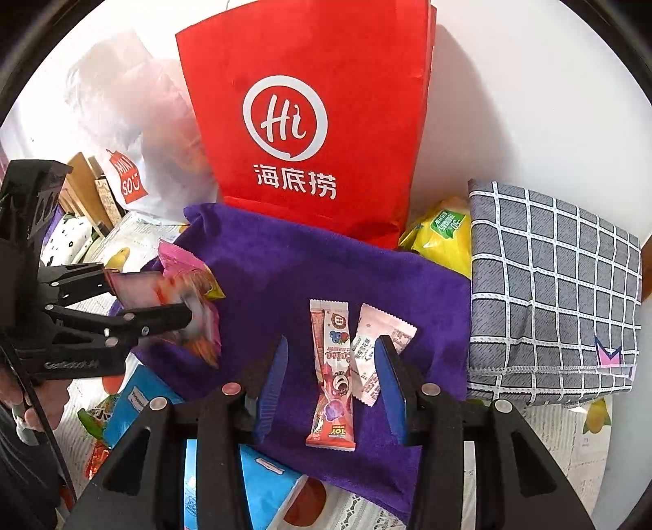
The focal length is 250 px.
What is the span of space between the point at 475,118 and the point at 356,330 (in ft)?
0.868

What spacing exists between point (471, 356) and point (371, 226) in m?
0.157

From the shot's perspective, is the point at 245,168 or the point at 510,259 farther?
the point at 245,168

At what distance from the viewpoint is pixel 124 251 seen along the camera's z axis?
1.029 feet

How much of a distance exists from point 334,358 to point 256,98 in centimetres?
22.7

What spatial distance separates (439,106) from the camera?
0.212 m

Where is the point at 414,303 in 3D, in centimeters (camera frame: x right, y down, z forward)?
(8.1, 2.5, 23.3)

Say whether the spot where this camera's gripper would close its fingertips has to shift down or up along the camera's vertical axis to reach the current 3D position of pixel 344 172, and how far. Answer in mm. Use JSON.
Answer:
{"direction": "up", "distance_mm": 127}

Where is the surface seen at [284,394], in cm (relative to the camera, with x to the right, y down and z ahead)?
(-3.9, 10.0, 19.6)

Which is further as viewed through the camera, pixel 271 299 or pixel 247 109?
pixel 271 299

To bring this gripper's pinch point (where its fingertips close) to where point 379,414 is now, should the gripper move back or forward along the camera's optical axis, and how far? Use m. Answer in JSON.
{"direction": "forward", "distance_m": 0.053}

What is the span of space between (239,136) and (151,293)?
0.167 meters

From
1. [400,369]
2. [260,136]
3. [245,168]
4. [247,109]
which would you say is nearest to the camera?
[400,369]

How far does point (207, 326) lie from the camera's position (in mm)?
196

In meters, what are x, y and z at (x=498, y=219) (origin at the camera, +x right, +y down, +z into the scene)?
(0.179, -0.061, 0.221)

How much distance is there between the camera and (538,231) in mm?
207

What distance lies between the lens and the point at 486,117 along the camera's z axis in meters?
0.198

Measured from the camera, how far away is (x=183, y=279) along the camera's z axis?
188 mm

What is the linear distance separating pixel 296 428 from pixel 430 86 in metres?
0.357

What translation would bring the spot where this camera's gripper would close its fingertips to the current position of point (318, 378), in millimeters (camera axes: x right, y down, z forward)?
(-11, 45, 62)

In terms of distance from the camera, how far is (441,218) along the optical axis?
0.817ft

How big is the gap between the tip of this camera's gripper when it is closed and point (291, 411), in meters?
0.101

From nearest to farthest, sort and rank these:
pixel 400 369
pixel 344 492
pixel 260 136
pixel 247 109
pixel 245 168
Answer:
1. pixel 400 369
2. pixel 344 492
3. pixel 247 109
4. pixel 260 136
5. pixel 245 168

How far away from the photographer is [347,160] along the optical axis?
0.195m

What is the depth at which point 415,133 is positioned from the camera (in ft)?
0.526

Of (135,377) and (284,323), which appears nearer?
(135,377)

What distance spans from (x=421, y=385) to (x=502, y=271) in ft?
0.608
